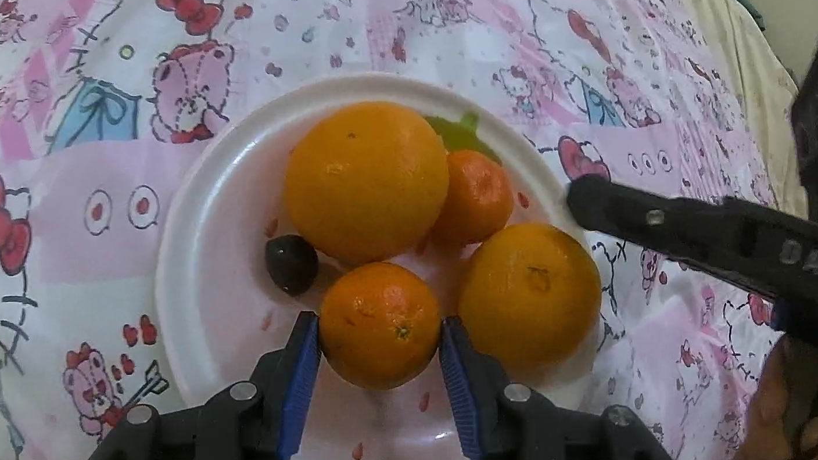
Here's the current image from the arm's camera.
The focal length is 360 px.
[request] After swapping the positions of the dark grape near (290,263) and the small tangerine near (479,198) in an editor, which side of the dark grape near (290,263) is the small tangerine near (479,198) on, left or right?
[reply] Left.
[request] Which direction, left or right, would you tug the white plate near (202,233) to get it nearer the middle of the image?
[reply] Right.
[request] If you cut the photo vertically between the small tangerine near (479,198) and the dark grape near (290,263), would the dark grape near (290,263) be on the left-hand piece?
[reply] Yes.
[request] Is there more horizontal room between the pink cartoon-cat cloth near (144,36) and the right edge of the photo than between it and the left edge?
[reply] Yes.
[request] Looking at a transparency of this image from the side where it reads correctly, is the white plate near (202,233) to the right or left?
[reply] Left.
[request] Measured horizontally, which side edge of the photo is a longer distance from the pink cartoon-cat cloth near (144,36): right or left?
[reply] Right.
